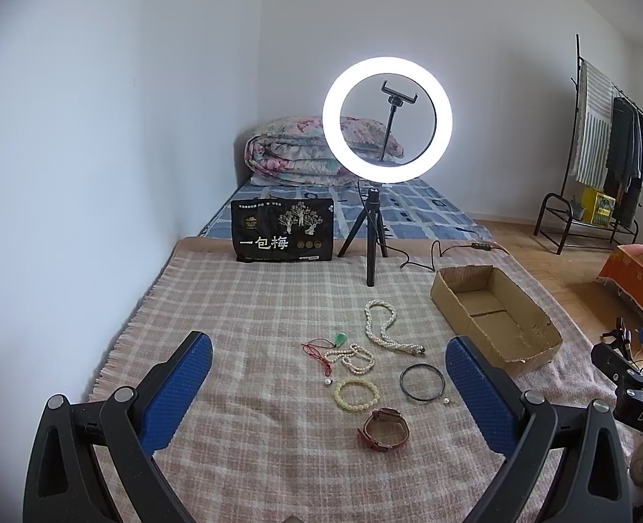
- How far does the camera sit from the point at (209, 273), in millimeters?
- 591 mm.
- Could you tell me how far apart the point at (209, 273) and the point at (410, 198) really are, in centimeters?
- 95 cm.
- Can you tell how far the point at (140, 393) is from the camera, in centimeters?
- 7 cm.
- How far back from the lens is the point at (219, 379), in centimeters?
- 36 cm.
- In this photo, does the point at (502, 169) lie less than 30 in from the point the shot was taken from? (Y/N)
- N.
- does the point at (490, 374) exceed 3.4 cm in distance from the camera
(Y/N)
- Y.
